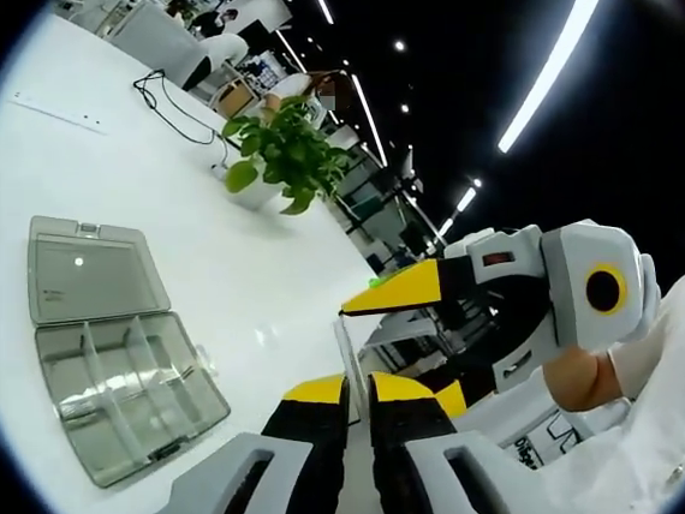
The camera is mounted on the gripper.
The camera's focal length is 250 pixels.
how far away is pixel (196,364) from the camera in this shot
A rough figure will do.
approx. 0.20 m

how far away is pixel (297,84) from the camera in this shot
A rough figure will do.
approx. 1.16 m

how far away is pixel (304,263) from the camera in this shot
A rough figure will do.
approx. 0.76 m

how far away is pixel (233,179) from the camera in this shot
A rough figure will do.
approx. 0.55 m

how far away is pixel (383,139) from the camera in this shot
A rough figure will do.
approx. 5.18 m

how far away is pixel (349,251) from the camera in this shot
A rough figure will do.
approx. 1.51 m

